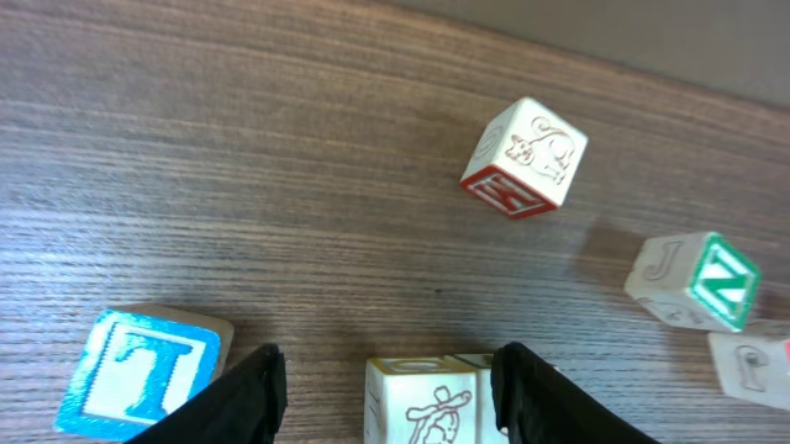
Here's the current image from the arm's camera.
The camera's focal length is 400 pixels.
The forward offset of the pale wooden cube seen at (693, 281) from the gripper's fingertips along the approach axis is 5.1 cm.
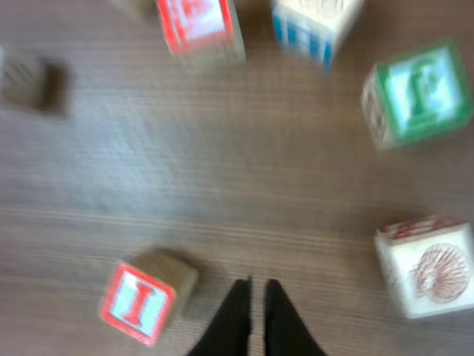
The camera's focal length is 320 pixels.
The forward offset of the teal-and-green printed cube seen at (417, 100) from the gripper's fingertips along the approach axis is 5.6 cm.
